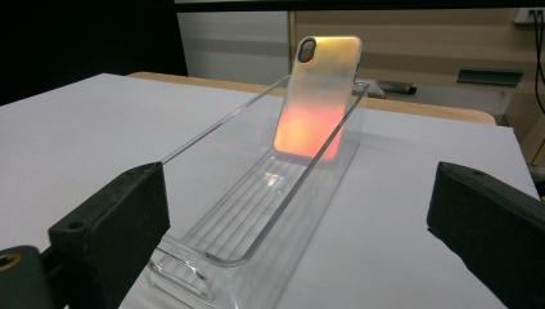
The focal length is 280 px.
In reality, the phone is 68mm wide.
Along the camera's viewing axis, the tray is 269mm out.
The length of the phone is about 139mm.
